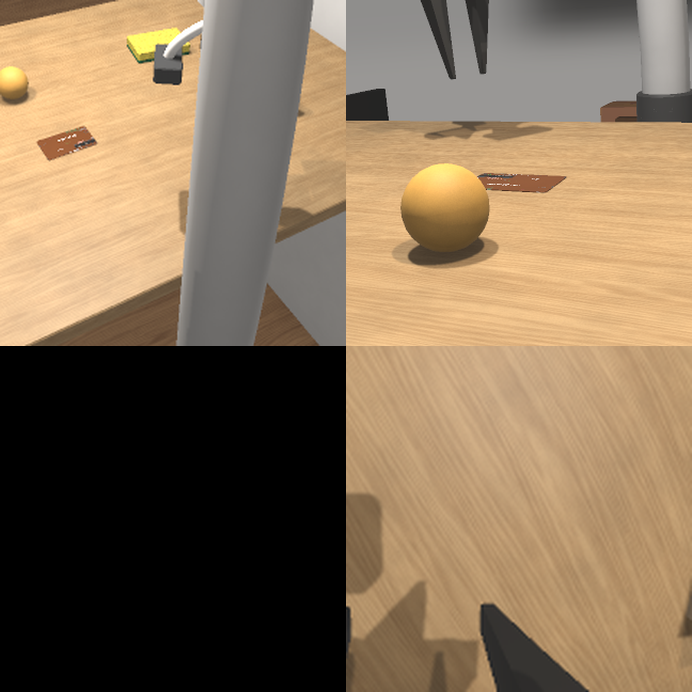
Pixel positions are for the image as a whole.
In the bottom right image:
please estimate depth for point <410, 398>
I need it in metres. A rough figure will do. Somewhere near 0.18 metres.
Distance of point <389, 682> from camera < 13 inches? Yes
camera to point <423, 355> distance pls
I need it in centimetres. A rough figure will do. I'd say 17 centimetres.
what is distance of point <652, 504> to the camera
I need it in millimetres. About 217 millimetres.
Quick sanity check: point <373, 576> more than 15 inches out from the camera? No
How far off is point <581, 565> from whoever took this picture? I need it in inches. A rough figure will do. Point <581, 565> sits about 8 inches away.
